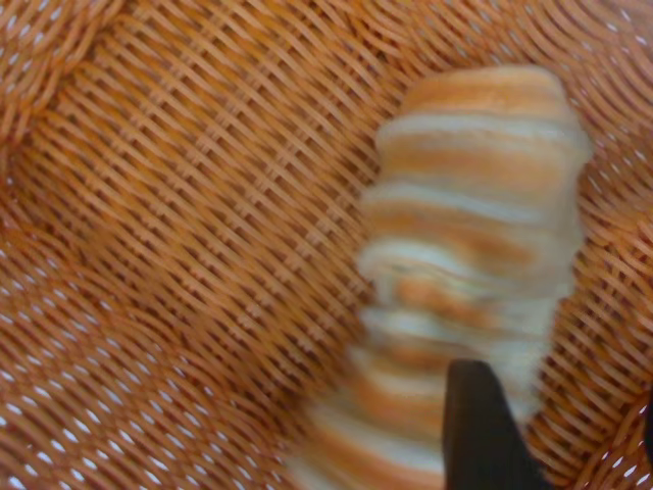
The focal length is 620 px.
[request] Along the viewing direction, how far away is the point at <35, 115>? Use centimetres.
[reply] 22.0 cm
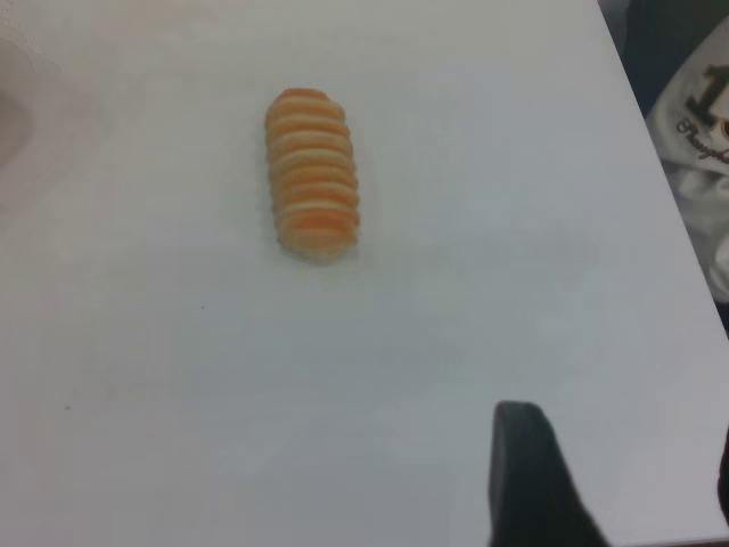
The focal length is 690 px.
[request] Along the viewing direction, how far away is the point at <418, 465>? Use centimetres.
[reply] 43.0 cm
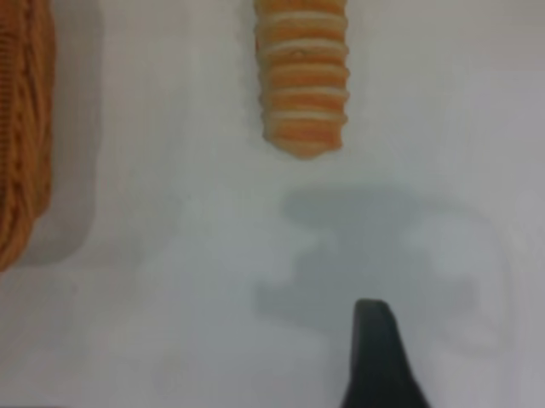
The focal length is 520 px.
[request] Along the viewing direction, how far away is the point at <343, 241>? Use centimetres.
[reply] 38.5 cm
